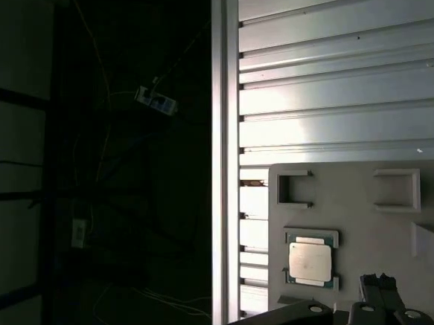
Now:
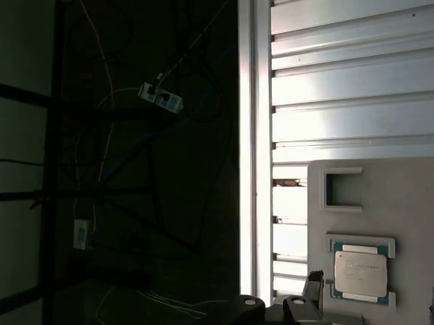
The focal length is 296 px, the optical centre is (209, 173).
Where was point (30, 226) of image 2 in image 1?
[29, 225]
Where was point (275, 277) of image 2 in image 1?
[242, 267]
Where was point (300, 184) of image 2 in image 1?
[264, 185]
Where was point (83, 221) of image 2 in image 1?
[81, 220]
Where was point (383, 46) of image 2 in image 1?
[331, 65]
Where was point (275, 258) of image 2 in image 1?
[243, 250]
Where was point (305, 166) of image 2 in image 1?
[267, 169]
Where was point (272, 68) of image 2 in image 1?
[240, 81]
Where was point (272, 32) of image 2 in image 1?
[240, 50]
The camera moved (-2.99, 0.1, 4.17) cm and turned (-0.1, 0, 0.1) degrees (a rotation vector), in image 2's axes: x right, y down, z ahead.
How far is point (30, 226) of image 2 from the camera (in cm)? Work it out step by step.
Match in image 1: (29, 225)
Lens distortion: small
Corrected for the turn = (29, 225) rotated by (0.1, 0, -0.1) degrees = (29, 225)
Disparity in x = 29 - 30 = -1 px, too small to triangulate
Depth ≈ 168.8 cm
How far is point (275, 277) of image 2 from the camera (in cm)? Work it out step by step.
Match in image 1: (242, 267)
Lens distortion: small
Corrected for the turn = (242, 267) rotated by (0.1, 0, -0.1) degrees = (242, 266)
Disparity in x = 242 - 275 = -33 px
Pixels from centre = 242 - 209 = 33 px
Depth = (focal length * move right - pixels from centre * move ahead) / disparity = (296 * (-2.99) - 33 * 4.17) / (-33) = (-885.04 - 137.61) / (-33) = -1022.65 / (-33) = 31.0 cm
